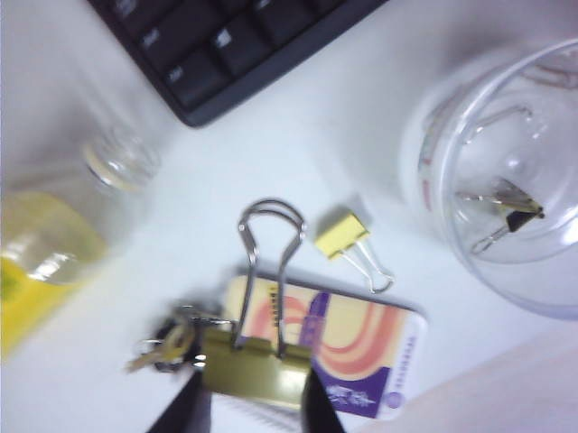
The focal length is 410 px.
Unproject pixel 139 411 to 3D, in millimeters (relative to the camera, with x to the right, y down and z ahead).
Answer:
(-98, 122, 258)

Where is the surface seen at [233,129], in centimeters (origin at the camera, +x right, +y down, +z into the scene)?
(-3.3, -4.6, 21.6)

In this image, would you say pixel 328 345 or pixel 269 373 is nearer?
pixel 269 373

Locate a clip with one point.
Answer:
[255,362]

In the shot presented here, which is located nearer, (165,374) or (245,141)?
(245,141)

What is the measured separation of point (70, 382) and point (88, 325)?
43 millimetres

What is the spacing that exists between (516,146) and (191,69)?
0.159 metres

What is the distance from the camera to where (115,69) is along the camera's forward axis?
21.7 cm

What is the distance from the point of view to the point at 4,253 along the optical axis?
0.592ft

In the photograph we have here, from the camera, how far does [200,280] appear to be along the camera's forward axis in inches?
9.24

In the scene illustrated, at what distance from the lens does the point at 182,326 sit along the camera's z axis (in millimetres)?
228

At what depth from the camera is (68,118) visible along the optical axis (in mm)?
226

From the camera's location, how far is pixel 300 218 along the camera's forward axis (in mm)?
219

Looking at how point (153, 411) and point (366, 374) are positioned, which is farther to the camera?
point (153, 411)

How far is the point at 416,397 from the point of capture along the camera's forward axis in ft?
0.774

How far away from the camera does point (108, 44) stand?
21.5 centimetres

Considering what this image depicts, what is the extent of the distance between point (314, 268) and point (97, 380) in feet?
0.510

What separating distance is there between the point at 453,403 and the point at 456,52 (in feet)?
0.618
